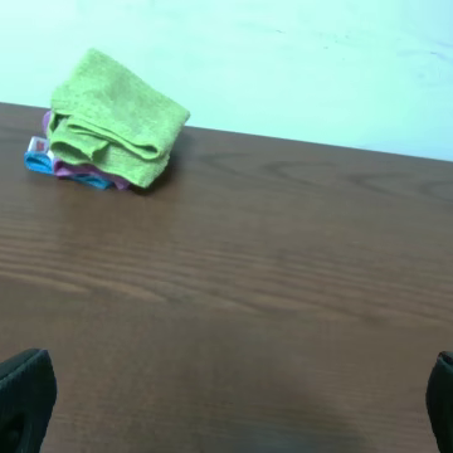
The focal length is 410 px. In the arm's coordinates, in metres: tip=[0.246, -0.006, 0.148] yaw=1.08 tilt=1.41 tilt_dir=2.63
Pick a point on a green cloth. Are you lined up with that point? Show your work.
Green cloth: at (116, 123)
Where the gripper would land, going straight down: below the picture
Gap right in the picture: about -0.113 m
Gap up in the picture: about 0.336 m
Picture right, in the arm's axes = (cos(yaw), sin(yaw)) = (cos(1.08), sin(1.08)) = (0.471, 0.882)
Picture up, in the arm's axes = (-sin(yaw), cos(yaw)) = (-0.882, 0.471)
Move = gap right * picture right + gap up * picture up = -0.113 * (0.471, 0.882) + 0.336 * (-0.882, 0.471) = (-0.350, 0.059) m
Target = tip + move = (0.246, -0.006) + (-0.350, 0.059) = (-0.104, 0.053) m
Distance to move = sqrt((-0.350)^2 + 0.059^2) = 0.355 m
Lined up (within 0.02 m)? 0.355 >= 0.02, so no
